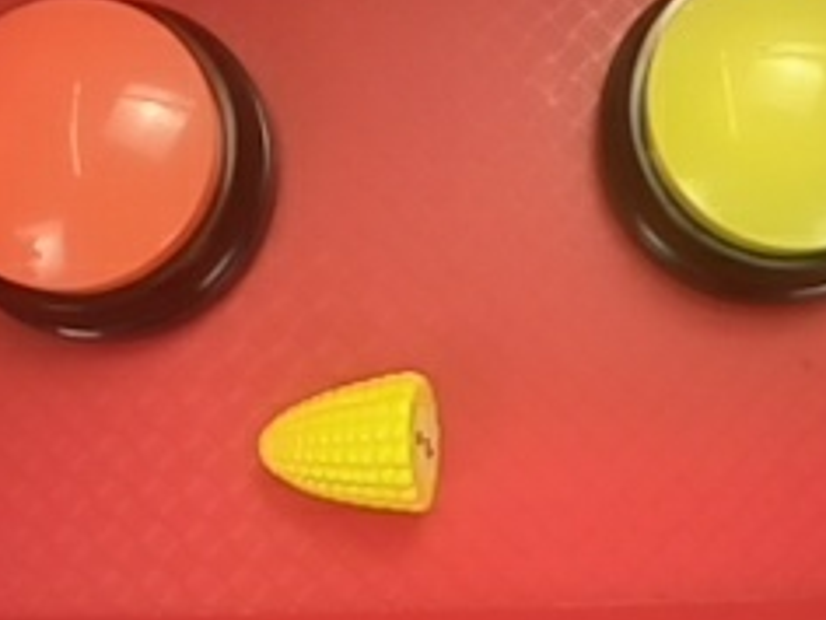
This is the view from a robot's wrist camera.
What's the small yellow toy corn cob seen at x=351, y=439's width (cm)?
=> 3.0 cm
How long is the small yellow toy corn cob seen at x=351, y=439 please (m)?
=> 0.046 m
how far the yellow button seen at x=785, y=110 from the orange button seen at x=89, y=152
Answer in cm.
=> 16.6 cm
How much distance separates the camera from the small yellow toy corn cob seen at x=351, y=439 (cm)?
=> 27.3 cm
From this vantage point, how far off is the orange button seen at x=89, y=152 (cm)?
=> 26.6 cm
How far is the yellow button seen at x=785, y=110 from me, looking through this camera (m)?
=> 0.280 m
